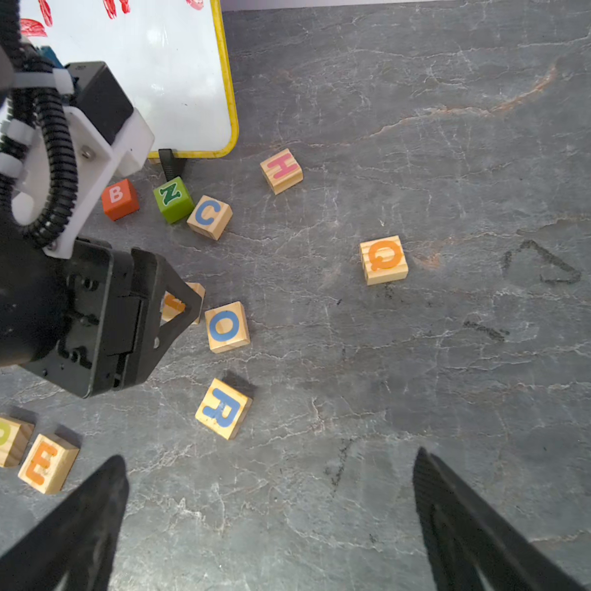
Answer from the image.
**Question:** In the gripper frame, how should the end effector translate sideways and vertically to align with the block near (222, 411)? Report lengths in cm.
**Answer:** 3.4 centimetres to the left, 8.9 centimetres down

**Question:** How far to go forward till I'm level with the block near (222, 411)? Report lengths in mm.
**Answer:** Approximately 111 millimetres

